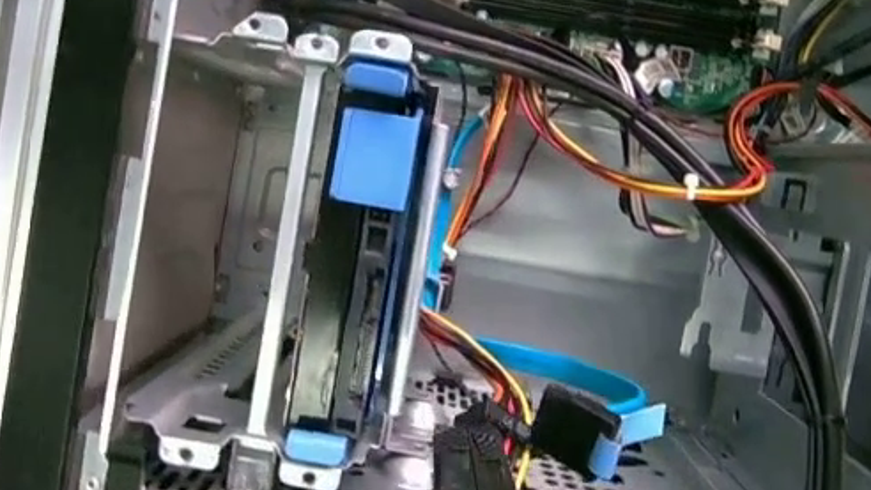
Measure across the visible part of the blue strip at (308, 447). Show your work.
Actual size ≈ 1.8 cm
Endpoints: (285, 444), (348, 453)
Apparent size = sqrt((348 - 285)^2 + (453 - 444)^2) = 64 px
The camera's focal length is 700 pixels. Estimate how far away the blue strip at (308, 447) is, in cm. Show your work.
Depth = focal length * actual size / apparent size = 700 * 1.8 / 64 = 19.7 cm
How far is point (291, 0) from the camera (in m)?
0.295
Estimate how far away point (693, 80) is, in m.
0.332
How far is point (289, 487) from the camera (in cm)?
19.8
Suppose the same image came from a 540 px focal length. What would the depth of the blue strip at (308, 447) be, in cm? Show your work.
Depth = focal length * actual size / apparent size = 540 * 1.8 / 64 = 15.2 cm
